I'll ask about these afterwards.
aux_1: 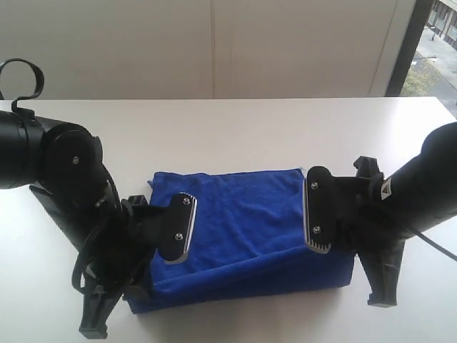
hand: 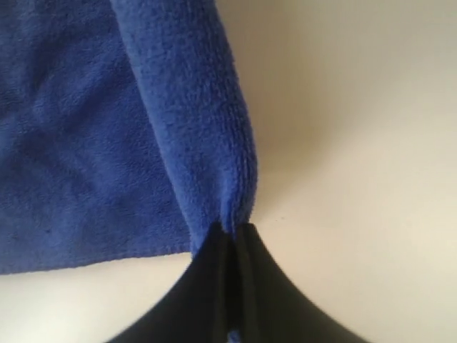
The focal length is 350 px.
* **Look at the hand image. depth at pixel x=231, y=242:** 10 centimeters.
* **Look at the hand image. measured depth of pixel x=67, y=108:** 17 centimeters.
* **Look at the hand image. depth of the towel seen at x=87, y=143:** 18 centimeters.
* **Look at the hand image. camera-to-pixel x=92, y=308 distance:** 21 centimeters.
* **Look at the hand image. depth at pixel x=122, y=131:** 18 centimeters.
